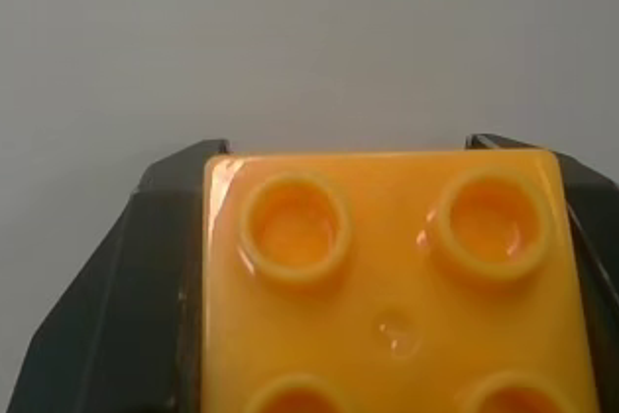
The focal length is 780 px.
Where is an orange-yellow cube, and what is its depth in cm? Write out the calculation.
Pixel: (397, 398)
Endpoints: (203, 350), (586, 350)
Span in pixels = 586 - 203 = 383 px
True span ≈ 3.3 cm
Distance = focal length * true span / span in pixels = 780 * 3.3 / 383 = 6.7 cm
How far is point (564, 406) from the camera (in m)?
0.061
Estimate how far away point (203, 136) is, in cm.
10.7
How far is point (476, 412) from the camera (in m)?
0.062
